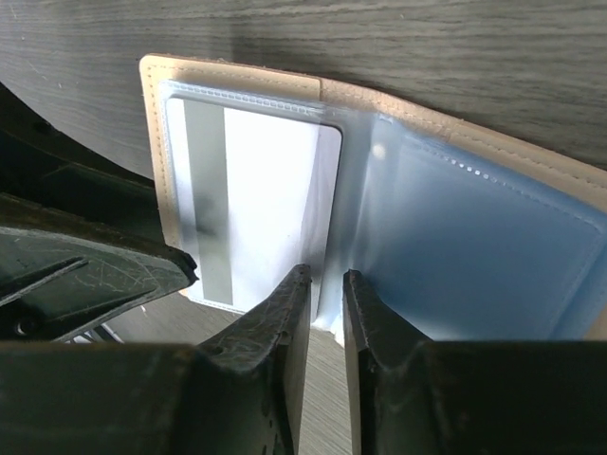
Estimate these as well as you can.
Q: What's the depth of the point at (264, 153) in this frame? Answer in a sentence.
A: It's 130 millimeters away.
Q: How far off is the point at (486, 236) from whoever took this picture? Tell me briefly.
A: Around 104 millimeters.
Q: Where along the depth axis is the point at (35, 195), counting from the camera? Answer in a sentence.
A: Its depth is about 174 millimeters.
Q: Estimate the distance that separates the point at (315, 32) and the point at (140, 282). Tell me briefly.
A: Around 104 millimeters, point to point.
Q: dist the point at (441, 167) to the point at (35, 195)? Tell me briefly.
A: Around 160 millimeters, point to point.
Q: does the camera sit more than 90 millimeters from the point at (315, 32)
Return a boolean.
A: True
